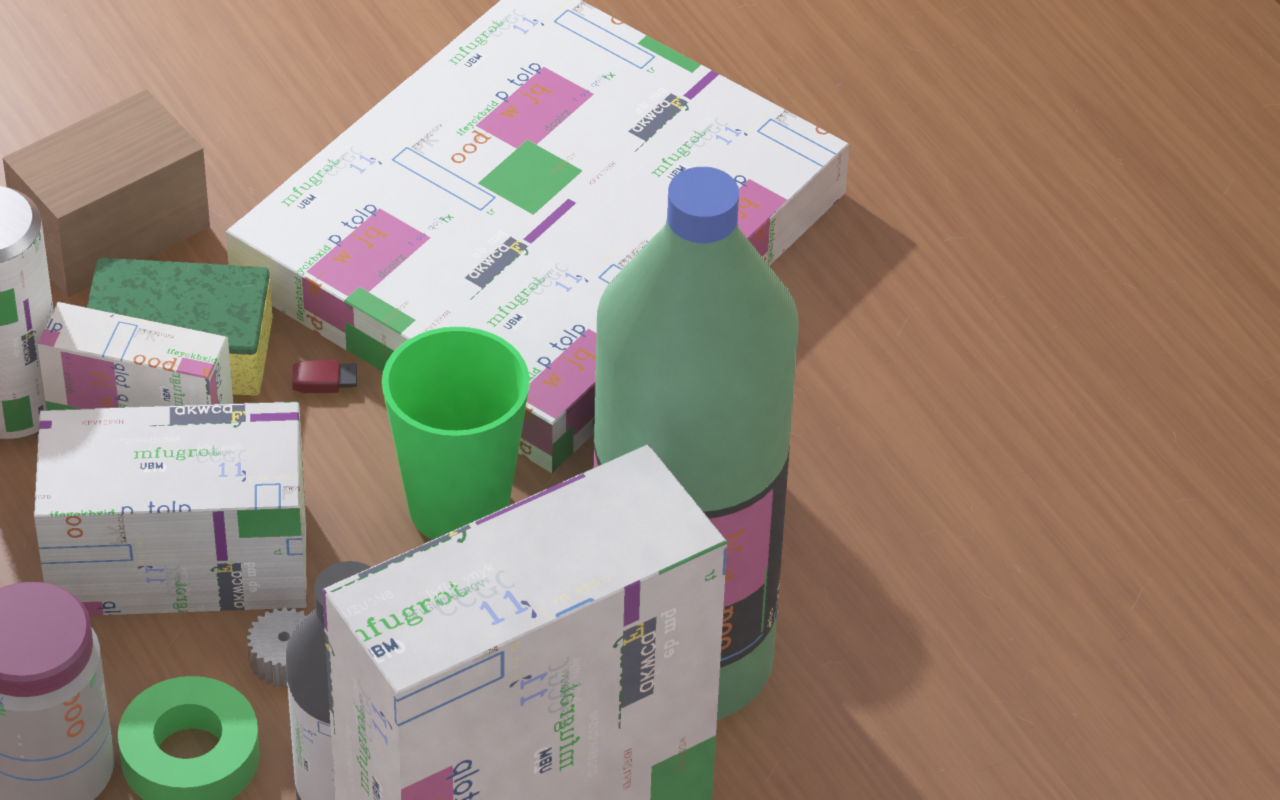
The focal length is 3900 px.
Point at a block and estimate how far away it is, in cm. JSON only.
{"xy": [112, 188], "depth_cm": 198.9}
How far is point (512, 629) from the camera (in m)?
1.607
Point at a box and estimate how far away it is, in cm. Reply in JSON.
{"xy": [173, 507], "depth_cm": 182.4}
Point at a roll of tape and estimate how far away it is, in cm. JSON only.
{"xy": [182, 713], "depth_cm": 182.3}
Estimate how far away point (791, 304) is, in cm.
169.6
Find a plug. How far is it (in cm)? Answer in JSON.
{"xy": [323, 376], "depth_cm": 197.2}
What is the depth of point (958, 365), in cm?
199.8
